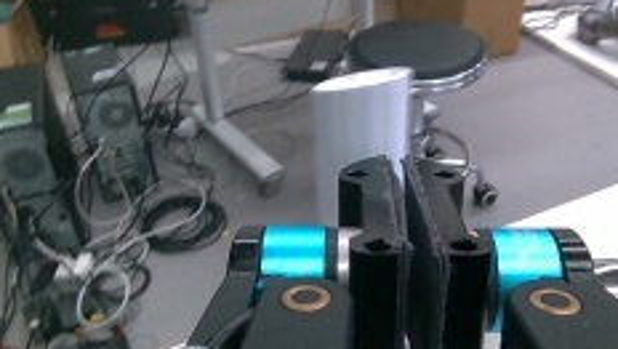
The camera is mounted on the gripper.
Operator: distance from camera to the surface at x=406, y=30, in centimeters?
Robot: Approximately 141 centimeters
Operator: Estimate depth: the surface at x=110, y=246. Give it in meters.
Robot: Approximately 1.47 meters
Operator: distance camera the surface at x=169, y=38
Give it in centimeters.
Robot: Approximately 270 centimeters
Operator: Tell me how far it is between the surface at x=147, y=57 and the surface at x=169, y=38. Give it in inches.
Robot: Approximately 7 inches
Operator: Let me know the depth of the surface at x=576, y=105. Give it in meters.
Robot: Approximately 2.02 meters
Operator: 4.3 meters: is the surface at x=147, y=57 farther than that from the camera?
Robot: No
